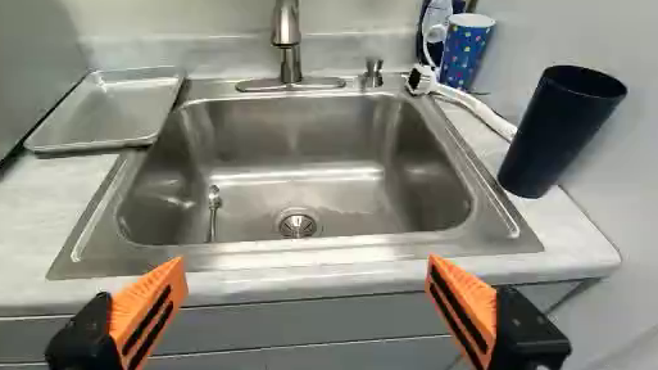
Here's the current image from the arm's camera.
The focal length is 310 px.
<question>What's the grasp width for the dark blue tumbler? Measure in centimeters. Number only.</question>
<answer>8.2</answer>
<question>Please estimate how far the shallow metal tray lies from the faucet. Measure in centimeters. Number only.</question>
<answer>42.1</answer>
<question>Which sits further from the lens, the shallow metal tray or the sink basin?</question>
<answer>sink basin</answer>
